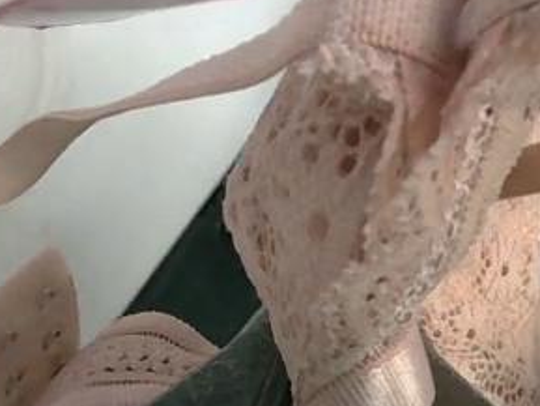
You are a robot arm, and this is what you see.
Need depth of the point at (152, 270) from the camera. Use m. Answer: 0.420 metres
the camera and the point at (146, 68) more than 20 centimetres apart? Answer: yes
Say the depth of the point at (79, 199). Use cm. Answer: 39.3 centimetres
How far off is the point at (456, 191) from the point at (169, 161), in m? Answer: 0.368 metres
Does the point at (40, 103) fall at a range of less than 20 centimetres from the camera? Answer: no
